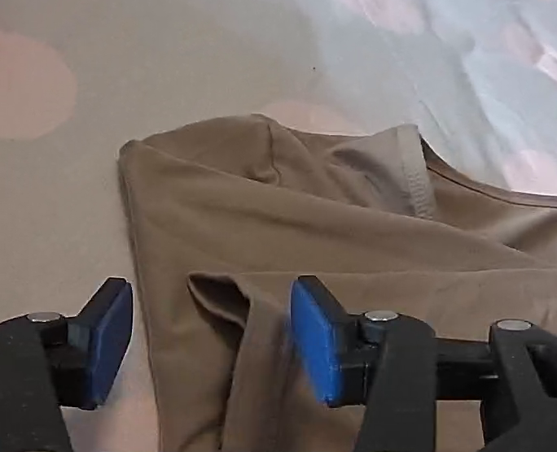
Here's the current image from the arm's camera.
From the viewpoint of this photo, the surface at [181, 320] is 199mm away.
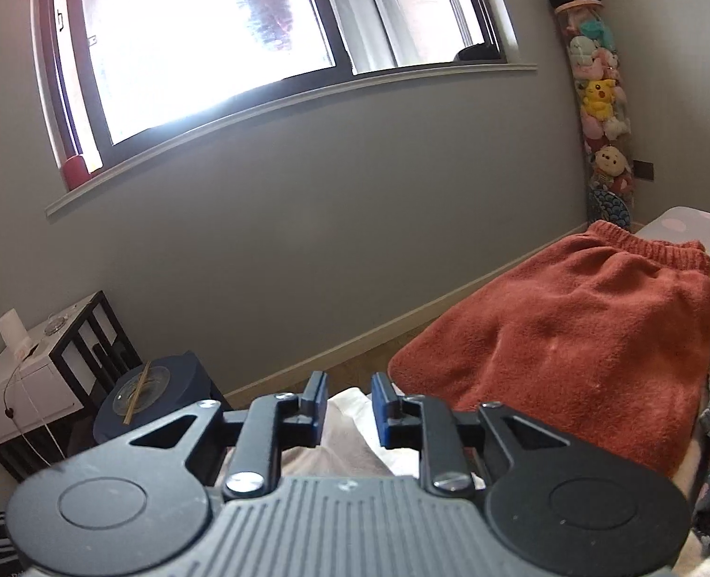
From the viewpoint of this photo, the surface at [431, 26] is 1139mm away.
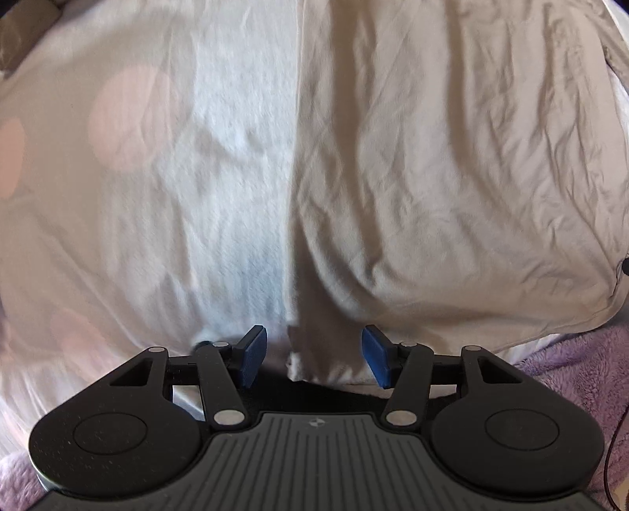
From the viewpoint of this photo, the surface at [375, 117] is 152mm away.
